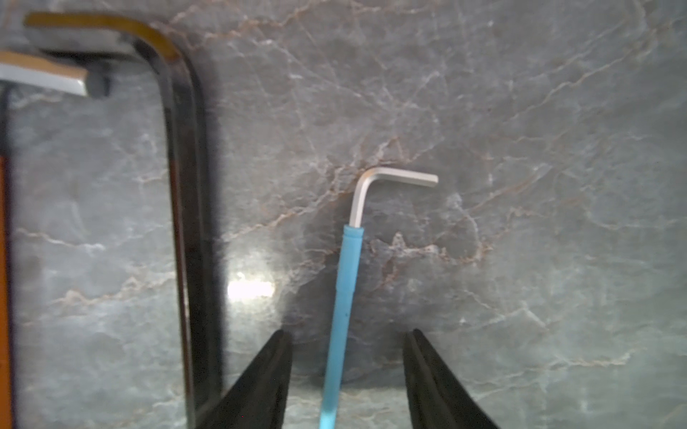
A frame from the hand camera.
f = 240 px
Should the TCP slide left or right to align with the thick dark hex key at (79, 36)?
1) left
2) right
1

Please estimate how far the thick dark hex key at (79, 36) lies ahead of the gripper tips along its pointing axis.
1) 137 millimetres
2) 45 millimetres
3) 26 millimetres
4) 79 millimetres
3

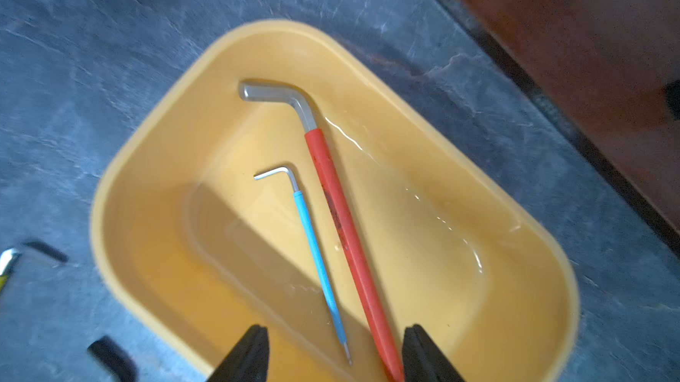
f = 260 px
Should the TCP slide left or right to align with the red-sleeved L-shaped steel hex key?
1) left
2) right
1

Please estimate how far the red-sleeved L-shaped steel hex key lies ahead of the gripper tips along its pointing axis.
1) 107 millimetres
2) 50 millimetres
3) 23 millimetres
1

